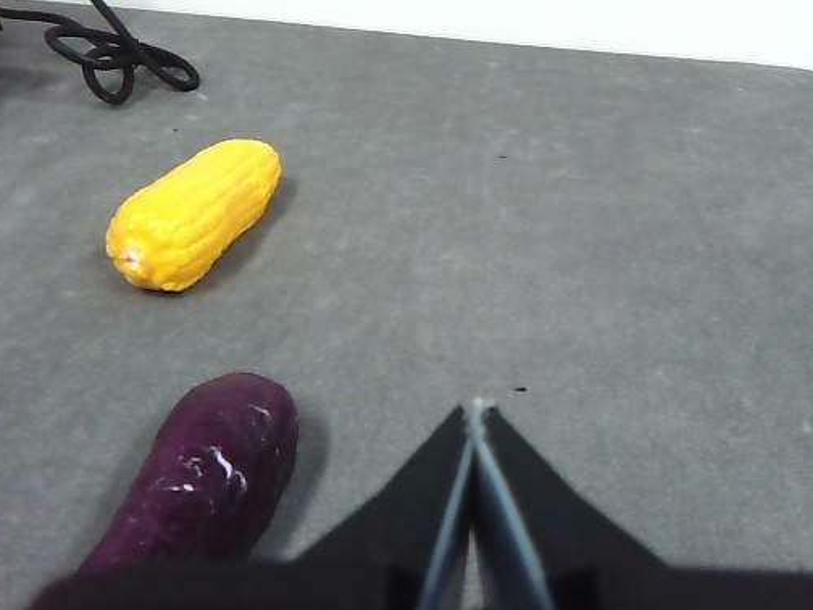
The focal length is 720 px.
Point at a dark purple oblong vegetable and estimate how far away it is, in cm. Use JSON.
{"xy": [207, 486], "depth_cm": 20.8}
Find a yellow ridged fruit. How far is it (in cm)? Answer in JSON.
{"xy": [168, 234], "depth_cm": 32.4}
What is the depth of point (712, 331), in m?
0.36
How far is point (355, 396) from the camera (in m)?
0.30
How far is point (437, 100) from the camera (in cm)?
59.8
